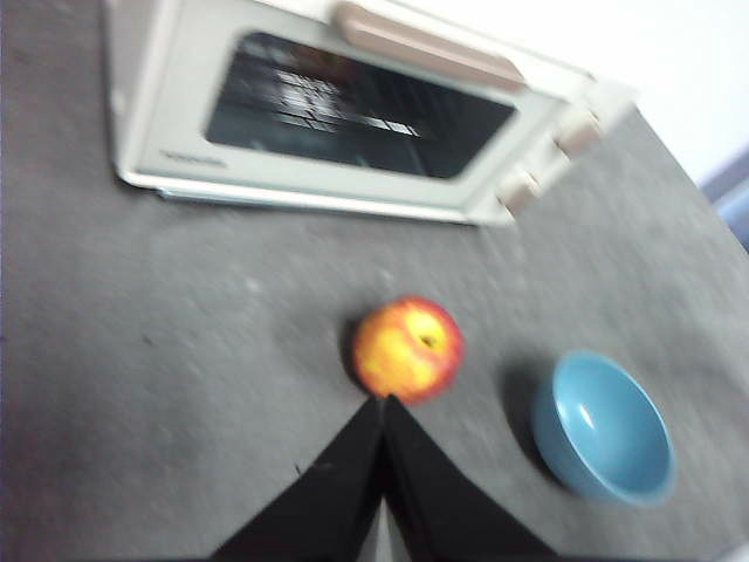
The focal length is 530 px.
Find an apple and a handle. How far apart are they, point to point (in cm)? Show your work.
Apple: at (410, 340), depth: about 35.7 cm
Handle: at (368, 29), depth: about 29.7 cm
Difference in the image plane: about 18.2 cm
Depth difference = 35.7 - 29.7 = 6.0 cm
Straight-line distance = sqrt(difference in the image plane^2 + depth difference^2) = sqrt(18.2^2 + 6.0^2) = 19.2 cm
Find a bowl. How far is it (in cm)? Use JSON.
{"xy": [602, 438], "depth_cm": 47.1}
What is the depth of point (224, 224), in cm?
41.7
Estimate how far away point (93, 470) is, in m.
0.281
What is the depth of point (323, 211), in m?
0.481
